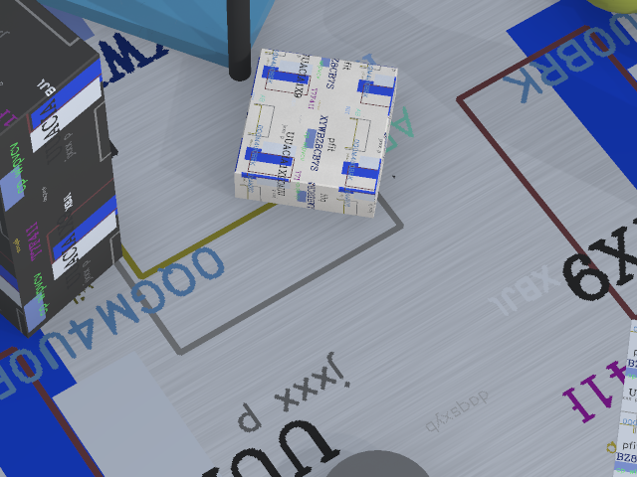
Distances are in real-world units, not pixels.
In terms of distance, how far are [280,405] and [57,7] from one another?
281 millimetres

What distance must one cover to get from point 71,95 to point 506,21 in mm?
340

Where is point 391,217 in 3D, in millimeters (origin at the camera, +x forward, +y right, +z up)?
(1414, 40, 12)

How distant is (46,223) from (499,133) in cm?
28.1

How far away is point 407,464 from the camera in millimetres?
1321

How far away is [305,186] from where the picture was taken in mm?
1394

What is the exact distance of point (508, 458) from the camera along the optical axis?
4.411 ft

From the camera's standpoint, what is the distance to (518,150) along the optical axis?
143.5 cm

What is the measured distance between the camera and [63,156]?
126.4cm

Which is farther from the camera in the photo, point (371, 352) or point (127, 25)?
point (127, 25)

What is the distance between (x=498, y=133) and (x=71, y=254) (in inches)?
10.11

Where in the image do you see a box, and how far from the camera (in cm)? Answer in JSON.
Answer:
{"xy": [316, 132], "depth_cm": 140.6}

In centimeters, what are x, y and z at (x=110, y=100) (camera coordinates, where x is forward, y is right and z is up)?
(144.8, -11.6, 7.7)

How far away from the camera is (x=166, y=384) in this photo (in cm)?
136.3

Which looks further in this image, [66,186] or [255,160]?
[255,160]

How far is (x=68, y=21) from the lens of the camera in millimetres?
1473

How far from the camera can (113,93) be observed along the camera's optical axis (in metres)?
1.450
